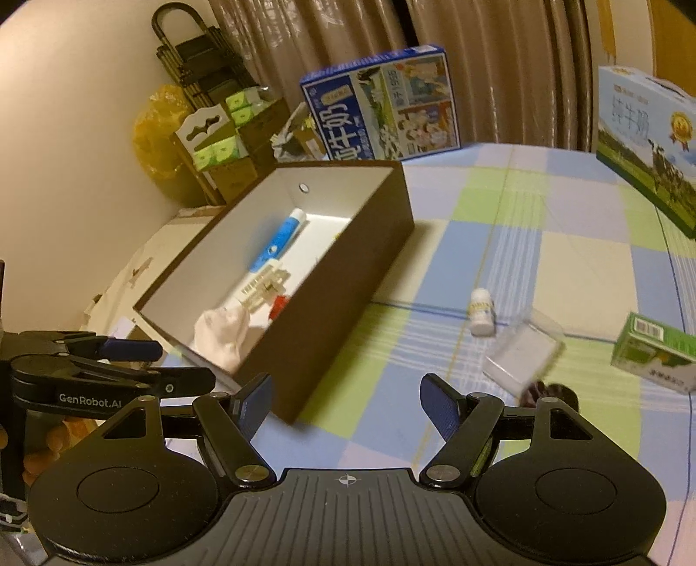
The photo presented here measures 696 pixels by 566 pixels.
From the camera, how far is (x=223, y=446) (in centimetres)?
6.5

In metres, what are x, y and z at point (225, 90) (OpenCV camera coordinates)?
(-0.732, -1.249, 1.539)

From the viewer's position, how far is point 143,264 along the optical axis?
1.363 meters

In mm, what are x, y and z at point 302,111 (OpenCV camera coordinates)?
(-189, -785, 1178)

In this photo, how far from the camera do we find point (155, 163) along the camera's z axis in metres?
1.323

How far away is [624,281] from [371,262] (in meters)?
0.339

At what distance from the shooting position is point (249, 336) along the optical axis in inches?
17.12

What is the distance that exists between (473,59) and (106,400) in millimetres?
1598

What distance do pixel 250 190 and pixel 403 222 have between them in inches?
9.99

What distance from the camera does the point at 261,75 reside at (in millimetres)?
1597

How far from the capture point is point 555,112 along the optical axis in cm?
100.5

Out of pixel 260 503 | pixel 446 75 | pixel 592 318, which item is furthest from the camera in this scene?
pixel 446 75

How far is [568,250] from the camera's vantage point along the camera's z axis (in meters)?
0.364

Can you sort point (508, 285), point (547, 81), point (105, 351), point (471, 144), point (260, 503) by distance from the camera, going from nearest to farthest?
point (260, 503)
point (105, 351)
point (508, 285)
point (471, 144)
point (547, 81)

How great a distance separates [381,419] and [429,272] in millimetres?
202

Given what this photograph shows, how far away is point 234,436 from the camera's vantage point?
6.9cm

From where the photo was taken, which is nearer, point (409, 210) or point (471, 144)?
point (409, 210)

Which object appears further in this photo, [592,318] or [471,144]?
[471,144]

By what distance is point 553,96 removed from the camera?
95.2cm

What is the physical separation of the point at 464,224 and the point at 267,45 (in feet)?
5.820

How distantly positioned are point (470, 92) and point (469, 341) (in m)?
1.420

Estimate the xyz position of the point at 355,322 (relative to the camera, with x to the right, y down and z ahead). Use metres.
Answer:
(0.009, 0.027, 0.397)

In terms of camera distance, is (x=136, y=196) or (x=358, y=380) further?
(x=136, y=196)
